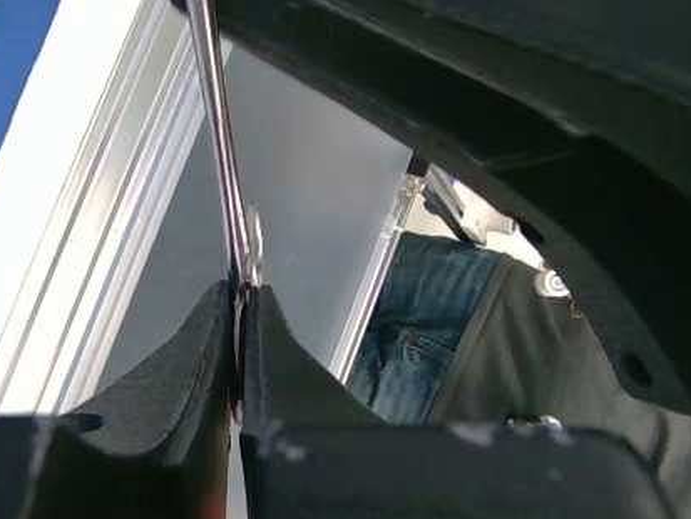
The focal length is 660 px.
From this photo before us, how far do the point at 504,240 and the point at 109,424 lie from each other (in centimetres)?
103.9

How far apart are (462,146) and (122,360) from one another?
0.36 meters

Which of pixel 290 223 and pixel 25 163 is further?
pixel 290 223

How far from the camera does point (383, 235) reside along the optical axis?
79.9cm

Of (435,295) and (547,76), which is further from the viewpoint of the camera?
(435,295)

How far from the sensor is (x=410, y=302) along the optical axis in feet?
3.34

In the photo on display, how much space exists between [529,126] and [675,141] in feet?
0.12

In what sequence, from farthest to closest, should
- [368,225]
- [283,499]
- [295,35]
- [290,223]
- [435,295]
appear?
[435,295], [368,225], [290,223], [295,35], [283,499]

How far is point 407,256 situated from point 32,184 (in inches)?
30.61

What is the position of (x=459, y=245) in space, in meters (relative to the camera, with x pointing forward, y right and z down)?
(1.048, 0.174, -0.023)

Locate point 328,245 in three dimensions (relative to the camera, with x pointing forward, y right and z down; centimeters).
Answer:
(66.3, -1.7, -1.5)

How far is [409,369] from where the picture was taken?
0.99 metres

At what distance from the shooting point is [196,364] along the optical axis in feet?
0.31

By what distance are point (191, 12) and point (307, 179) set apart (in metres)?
0.48

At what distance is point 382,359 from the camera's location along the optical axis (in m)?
1.01

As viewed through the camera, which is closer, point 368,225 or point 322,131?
point 322,131

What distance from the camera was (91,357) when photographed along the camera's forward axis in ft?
1.28

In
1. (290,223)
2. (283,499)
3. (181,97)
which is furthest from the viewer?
(290,223)

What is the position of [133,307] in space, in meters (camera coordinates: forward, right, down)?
(0.413, -0.136, 0.031)

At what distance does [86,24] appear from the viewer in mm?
303

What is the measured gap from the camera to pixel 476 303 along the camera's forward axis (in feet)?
3.27

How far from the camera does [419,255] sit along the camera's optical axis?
3.414 feet

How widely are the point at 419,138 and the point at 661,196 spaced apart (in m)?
0.04
